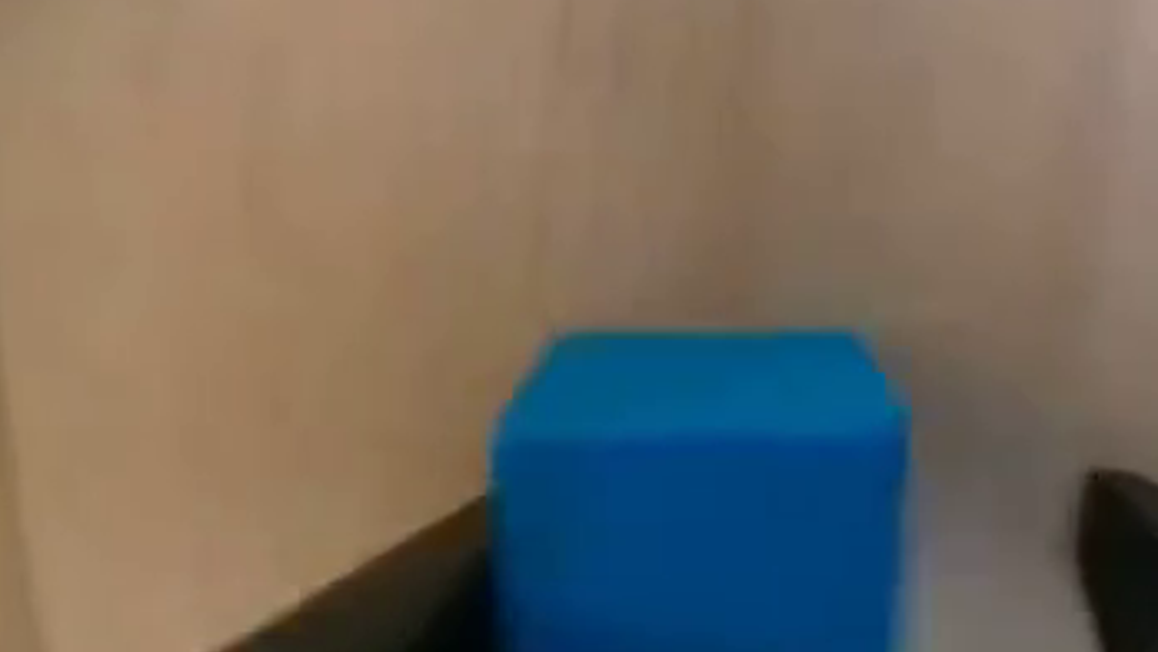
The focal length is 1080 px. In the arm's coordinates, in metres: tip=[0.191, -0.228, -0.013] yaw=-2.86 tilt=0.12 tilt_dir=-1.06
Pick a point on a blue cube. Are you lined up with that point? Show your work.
Blue cube: pixel (700, 543)
Where the gripper would land: (832, 530)
Offset right in the image ≈ -0.011 m
Offset up in the image ≈ 0.012 m
Image right, in the arm's axes = (cos(yaw), sin(yaw)) = (cos(-2.86), sin(-2.86)) = (-0.961, -0.278)
Image up, in the arm's axes = (-sin(yaw), cos(yaw)) = (0.278, -0.961)
Move = offset right × image right + offset up × image up = -0.011 × (-0.961, -0.278) + 0.012 × (0.278, -0.961) = (0.014, -0.008) m
Target = tip + move = (0.191, -0.228) + (0.014, -0.008) = (0.205, -0.236) m
Distance to move = √(0.014² + (-0.008)²) = 0.016 m
Lined up (within 0.02 m)? 0.016 < 0.02, so yes
